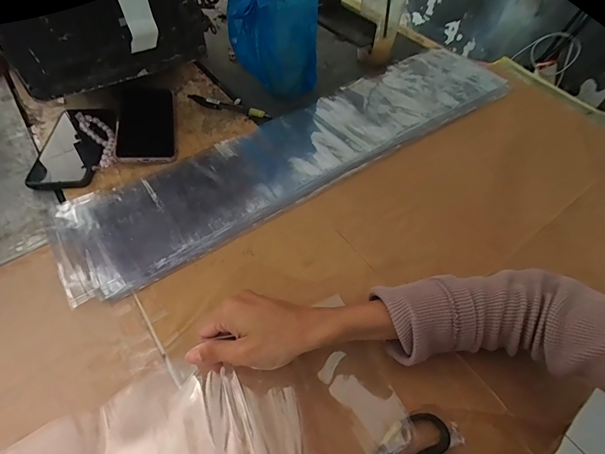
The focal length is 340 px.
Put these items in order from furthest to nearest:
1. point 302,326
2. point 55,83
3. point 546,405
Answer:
point 55,83
point 546,405
point 302,326

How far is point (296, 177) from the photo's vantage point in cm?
45.8

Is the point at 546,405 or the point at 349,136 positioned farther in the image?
the point at 349,136

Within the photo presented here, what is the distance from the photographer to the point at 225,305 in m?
0.277

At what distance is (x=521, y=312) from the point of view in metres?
0.289

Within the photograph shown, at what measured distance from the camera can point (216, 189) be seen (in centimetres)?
43.4

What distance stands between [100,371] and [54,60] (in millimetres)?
313

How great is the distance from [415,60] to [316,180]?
37.1cm

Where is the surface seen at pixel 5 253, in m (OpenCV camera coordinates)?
(-0.338, 0.031, 0.382)

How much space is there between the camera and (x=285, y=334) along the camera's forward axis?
0.270 meters

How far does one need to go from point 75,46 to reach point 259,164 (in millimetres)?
236

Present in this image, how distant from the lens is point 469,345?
29.9 centimetres

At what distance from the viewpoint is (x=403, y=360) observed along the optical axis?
302 millimetres

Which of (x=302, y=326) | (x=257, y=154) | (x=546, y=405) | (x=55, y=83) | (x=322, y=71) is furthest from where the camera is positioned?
(x=322, y=71)

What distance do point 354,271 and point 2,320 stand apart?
1.173 feet

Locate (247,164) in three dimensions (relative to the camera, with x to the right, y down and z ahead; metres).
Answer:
(-0.076, -0.086, 0.463)

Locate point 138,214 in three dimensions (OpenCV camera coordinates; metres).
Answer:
(-0.199, -0.015, 0.408)

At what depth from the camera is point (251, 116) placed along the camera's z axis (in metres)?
0.537

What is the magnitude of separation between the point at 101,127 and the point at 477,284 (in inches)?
20.57

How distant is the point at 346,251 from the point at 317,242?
0.117ft

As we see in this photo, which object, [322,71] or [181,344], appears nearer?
[181,344]

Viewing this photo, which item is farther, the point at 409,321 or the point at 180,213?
the point at 180,213

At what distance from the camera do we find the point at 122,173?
456 millimetres
